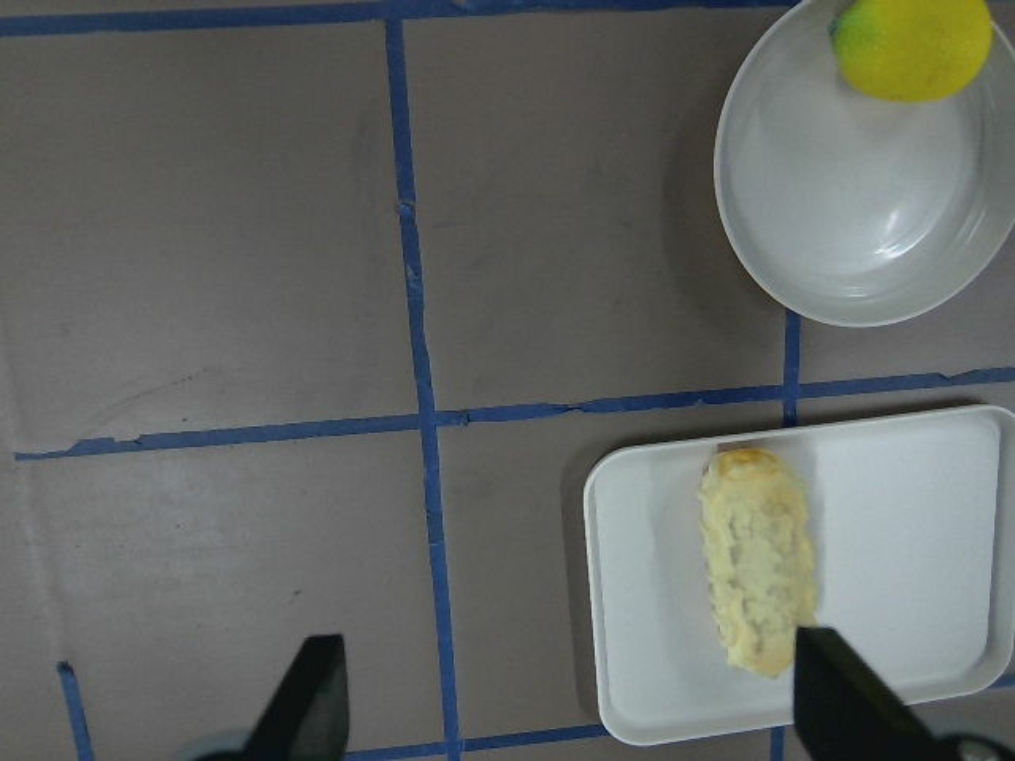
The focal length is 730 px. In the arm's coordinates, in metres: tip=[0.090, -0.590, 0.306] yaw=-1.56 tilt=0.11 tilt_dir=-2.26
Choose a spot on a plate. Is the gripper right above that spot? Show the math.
Plate: at (911, 492)
Going straight down, the gripper lands at: (490, 394)
Error right in the image ~ 0.289 m
Error up in the image ~ -0.080 m
Image right, in the arm's axes = (cos(yaw), sin(yaw)) = (cos(-1.56), sin(-1.56)) = (0.011, -1.000)
Image up, in the arm's axes = (-sin(yaw), cos(yaw)) = (1.000, 0.011)
Move = error right * image right + error up * image up = 0.289 * (0.011, -1.000) + (-0.080) * (1.000, 0.011) = (-0.077, -0.290) m
New position = tip + move = (0.090, -0.590) + (-0.077, -0.290) = (0.013, -0.880) m
Length of the move = sqrt((-0.077)**2 + (-0.290)**2) = 0.300 m
Lined up (within 0.02 m)? 0.300 >= 0.02, so no
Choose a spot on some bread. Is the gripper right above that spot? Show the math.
Bread: at (758, 554)
Going straight down, the gripper lands at: (490, 394)
Error right in the image ~ 0.164 m
Error up in the image ~ -0.101 m
Image right, in the arm's axes = (cos(yaw), sin(yaw)) = (cos(-1.56), sin(-1.56)) = (0.011, -1.000)
Image up, in the arm's axes = (-sin(yaw), cos(yaw)) = (1.000, 0.011)
Move = error right * image right + error up * image up = 0.164 * (0.011, -1.000) + (-0.101) * (1.000, 0.011) = (-0.099, -0.165) m
New position = tip + move = (0.090, -0.590) + (-0.099, -0.165) = (-0.009, -0.755) m
Length of the move = sqrt((-0.099)**2 + (-0.165)**2) = 0.192 m
Lined up (within 0.02 m)? 0.192 >= 0.02, so no
